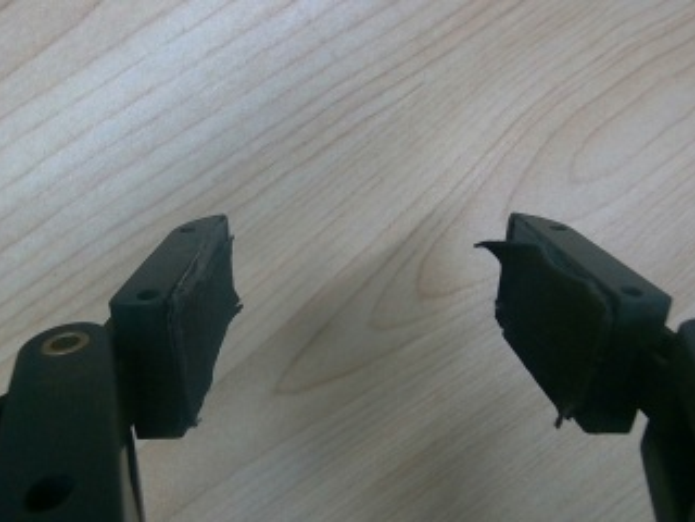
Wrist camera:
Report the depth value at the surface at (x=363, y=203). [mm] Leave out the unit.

128

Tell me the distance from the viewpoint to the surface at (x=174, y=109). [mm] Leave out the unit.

127

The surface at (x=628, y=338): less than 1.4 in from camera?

nope

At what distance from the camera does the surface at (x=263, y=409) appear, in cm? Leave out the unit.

12.9

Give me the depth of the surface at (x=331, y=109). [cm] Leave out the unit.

12.7

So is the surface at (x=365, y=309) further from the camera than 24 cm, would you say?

nope

